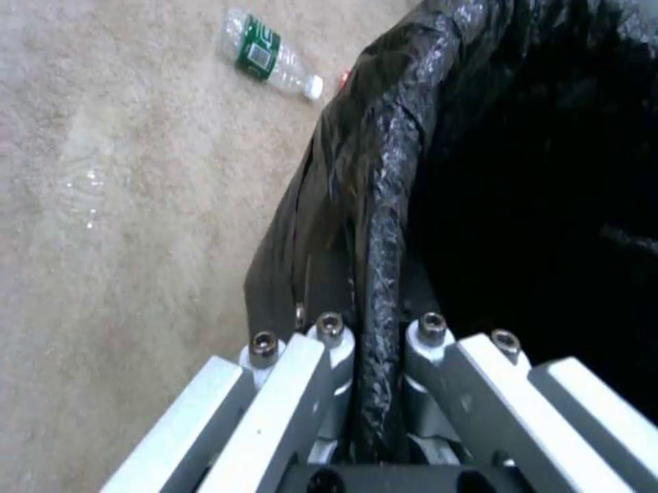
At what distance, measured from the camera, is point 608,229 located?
0.192 metres

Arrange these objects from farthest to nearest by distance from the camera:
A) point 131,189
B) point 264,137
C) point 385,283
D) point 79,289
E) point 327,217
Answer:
point 264,137 > point 131,189 > point 79,289 > point 327,217 > point 385,283

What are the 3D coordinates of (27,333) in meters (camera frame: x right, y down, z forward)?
(-0.275, 0.060, 0.302)

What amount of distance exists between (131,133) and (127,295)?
0.163 meters

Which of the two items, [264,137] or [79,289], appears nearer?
[79,289]

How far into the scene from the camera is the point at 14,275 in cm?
31.1

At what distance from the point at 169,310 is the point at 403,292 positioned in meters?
0.344

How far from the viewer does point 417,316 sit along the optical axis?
94mm

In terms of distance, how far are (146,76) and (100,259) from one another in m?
0.214

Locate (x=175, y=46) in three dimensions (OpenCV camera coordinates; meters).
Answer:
(-0.233, -0.225, 0.503)

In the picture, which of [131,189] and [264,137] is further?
[264,137]

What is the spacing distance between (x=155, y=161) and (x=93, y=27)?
0.166 meters

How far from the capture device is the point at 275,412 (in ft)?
0.224

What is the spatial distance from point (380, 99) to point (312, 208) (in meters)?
0.042

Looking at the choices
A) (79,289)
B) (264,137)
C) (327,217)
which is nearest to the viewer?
(327,217)

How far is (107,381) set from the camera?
32.3 centimetres

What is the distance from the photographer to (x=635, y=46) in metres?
0.146

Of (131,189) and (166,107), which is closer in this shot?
(131,189)

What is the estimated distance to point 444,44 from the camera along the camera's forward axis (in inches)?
4.65

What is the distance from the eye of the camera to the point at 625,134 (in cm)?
17.1

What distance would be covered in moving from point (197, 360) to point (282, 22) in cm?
52.7

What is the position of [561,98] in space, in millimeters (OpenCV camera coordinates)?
(118, -56, 168)

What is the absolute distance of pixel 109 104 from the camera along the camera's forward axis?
416 mm
